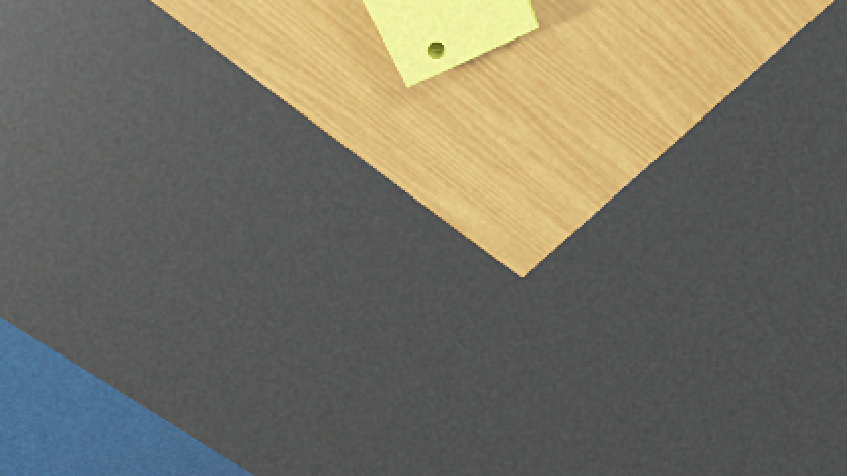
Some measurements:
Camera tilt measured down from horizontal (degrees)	59 deg
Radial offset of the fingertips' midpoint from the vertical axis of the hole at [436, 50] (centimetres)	3.8 centimetres
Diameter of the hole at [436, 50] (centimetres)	0.8 centimetres
